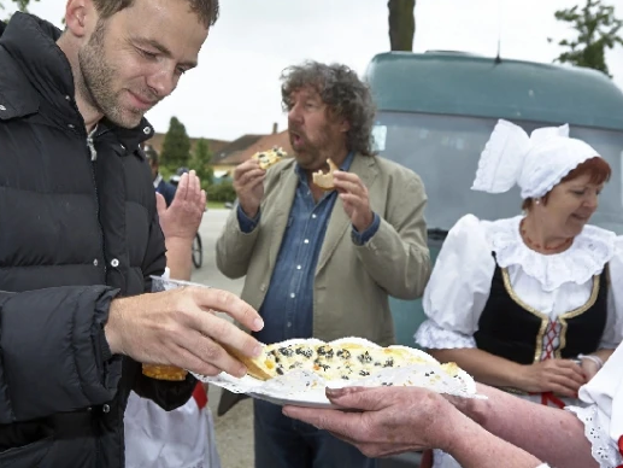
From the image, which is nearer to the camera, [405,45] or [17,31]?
[17,31]

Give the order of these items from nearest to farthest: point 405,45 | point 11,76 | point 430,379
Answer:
point 11,76, point 430,379, point 405,45

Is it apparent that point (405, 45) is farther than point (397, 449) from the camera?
Yes

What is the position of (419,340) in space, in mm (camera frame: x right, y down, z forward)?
(501, 493, 3198)

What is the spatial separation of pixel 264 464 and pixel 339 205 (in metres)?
1.26

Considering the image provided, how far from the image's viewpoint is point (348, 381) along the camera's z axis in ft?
6.76

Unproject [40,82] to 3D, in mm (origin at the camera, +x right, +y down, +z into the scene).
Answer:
(-711, -396, 1803)

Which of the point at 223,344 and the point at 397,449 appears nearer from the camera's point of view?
the point at 223,344

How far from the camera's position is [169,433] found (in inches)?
108

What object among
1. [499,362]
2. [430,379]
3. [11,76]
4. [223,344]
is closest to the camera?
[223,344]

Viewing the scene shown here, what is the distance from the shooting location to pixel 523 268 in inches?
121

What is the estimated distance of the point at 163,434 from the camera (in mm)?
2718

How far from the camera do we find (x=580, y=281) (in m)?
3.02

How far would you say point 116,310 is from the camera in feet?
4.79

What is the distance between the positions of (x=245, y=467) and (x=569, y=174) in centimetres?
302

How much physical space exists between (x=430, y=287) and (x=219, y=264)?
1.09 meters

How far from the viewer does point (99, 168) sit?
6.43 feet

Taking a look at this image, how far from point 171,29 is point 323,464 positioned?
78.6 inches

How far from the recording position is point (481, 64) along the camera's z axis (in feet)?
16.1

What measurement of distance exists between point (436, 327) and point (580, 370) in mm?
641

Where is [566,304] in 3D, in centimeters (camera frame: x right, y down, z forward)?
(111, 31, 301)

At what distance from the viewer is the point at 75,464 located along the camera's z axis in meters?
1.75

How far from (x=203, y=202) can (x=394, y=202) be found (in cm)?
93
